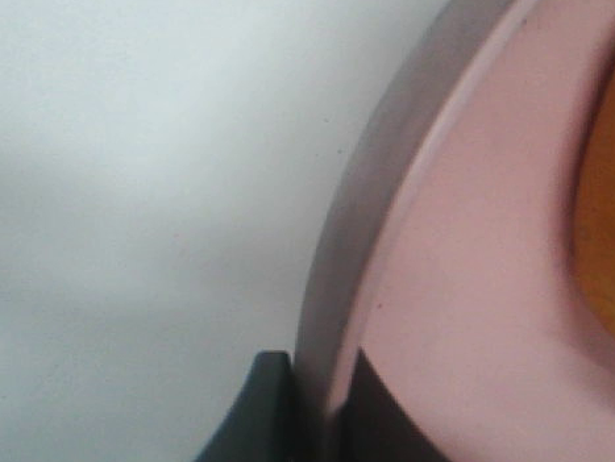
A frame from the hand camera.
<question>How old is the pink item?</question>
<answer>The photo can't show how old the pink item is, so I can't tell.</answer>
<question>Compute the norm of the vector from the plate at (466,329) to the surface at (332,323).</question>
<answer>about 52 mm</answer>
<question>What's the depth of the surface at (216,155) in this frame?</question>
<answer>about 188 mm</answer>
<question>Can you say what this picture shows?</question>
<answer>It is a close-up of the curved rim of a pink, plate-like item with part of an orange-brown object on it, against a pale surface, with dark gripper tips at the bottom.</answer>
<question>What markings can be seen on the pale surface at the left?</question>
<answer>It has a few tiny dark specks scattered over it.</answer>
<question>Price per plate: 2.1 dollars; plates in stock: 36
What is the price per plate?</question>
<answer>2.1 dollars</answer>
